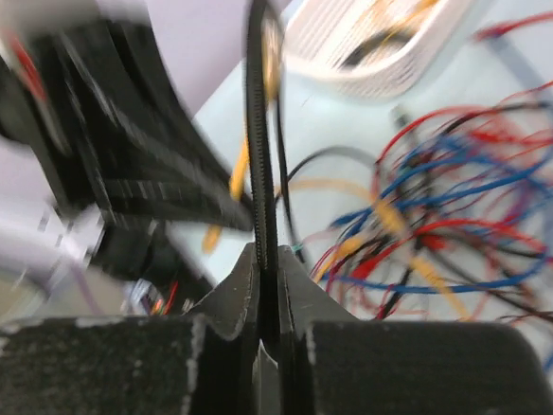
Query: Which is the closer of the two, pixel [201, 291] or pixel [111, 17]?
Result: Pixel [111, 17] is closer.
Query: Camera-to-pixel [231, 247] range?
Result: That's 563 millimetres.
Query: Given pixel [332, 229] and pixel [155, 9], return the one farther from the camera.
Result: Pixel [155, 9] is further away.
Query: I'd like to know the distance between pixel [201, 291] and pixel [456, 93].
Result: About 445 millimetres.
